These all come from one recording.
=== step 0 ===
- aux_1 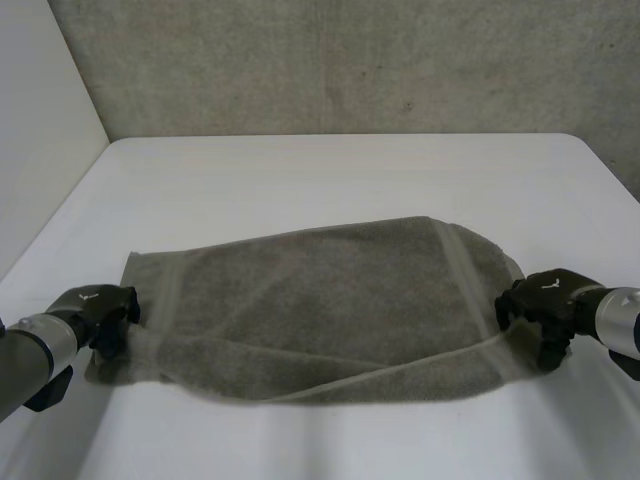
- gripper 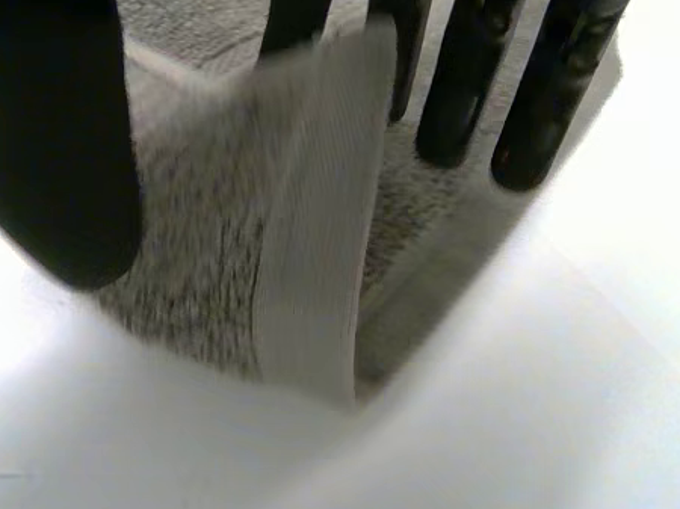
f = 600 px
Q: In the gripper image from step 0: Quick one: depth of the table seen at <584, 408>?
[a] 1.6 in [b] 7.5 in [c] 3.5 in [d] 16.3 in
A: b
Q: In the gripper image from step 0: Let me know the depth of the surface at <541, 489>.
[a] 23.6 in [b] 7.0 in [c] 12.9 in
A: b
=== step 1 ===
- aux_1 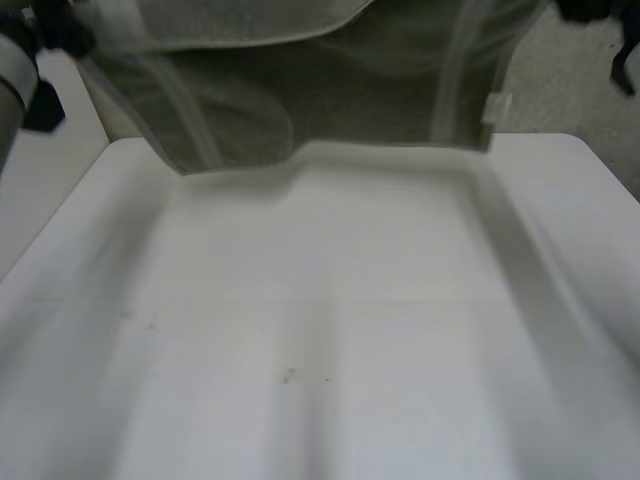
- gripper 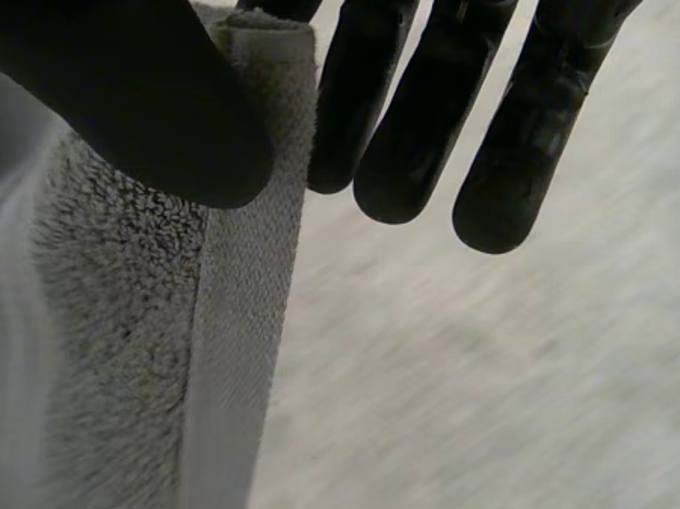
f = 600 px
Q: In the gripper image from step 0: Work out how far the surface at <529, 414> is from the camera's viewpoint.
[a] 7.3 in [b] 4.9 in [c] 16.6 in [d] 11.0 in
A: a
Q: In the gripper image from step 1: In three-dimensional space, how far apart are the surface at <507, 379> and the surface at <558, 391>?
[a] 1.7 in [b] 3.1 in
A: a
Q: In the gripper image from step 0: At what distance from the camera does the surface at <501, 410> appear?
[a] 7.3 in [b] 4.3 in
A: a
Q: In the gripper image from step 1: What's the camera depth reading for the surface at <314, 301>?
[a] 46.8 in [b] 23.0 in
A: b
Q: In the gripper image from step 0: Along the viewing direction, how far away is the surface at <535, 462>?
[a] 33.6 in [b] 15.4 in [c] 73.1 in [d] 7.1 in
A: d
